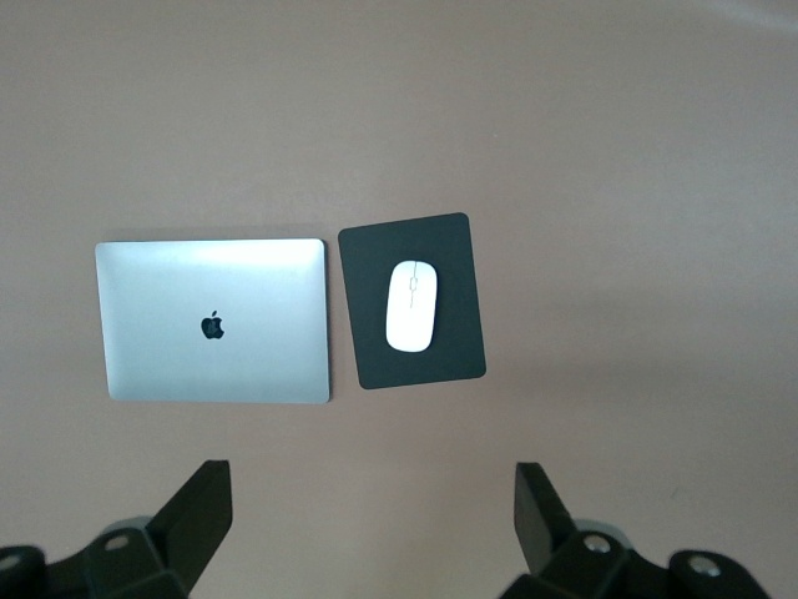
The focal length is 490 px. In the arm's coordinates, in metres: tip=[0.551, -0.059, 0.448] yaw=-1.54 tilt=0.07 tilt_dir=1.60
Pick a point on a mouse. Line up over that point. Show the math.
Mouse: pixel (413, 305)
Going straight down, the gripper lands at: (420, 324)
Error right in the image ~ -0.008 m
Error up in the image ~ 0.024 m
Image right, in the arm's axes = (cos(yaw), sin(yaw)) = (cos(-1.54), sin(-1.54)) = (0.031, -1.000)
Image up, in the arm's axes = (-sin(yaw), cos(yaw)) = (1.000, 0.031)
Move = error right * image right + error up * image up = -0.008 * (0.031, -1.000) + 0.024 * (1.000, 0.031) = (0.024, 0.009) m
New position = tip + move = (0.551, -0.059) + (0.024, 0.009) = (0.575, -0.050) m
Length of the move = sqrt(0.024**2 + 0.009**2) = 0.026 m
Lined up before the move (within 0.02 m)? 0.026 >= 0.02, so no
